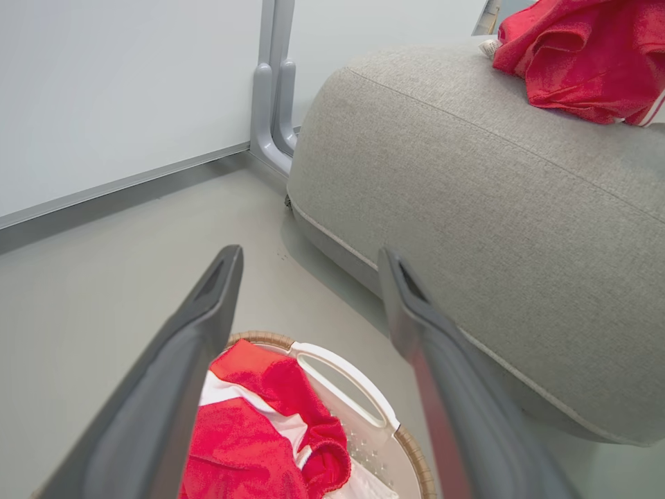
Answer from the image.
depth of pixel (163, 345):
6.8 centimeters.
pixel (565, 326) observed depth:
35.1 centimeters.
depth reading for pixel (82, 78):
40.3 centimeters.
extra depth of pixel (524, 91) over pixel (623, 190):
7.0 centimeters.
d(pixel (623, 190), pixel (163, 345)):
38.8 centimeters.
